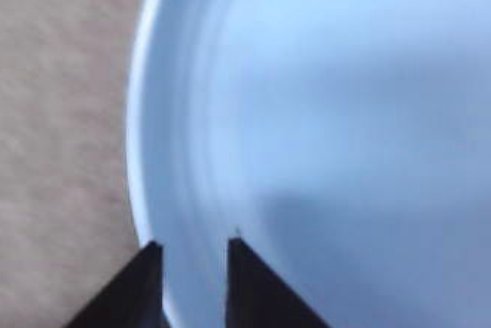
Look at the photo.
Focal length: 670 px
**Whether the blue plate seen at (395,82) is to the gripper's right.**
yes

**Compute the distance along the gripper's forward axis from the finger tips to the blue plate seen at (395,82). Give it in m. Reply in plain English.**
The along-axis distance from the fingertips to the blue plate seen at (395,82) works out to 0.056 meters.

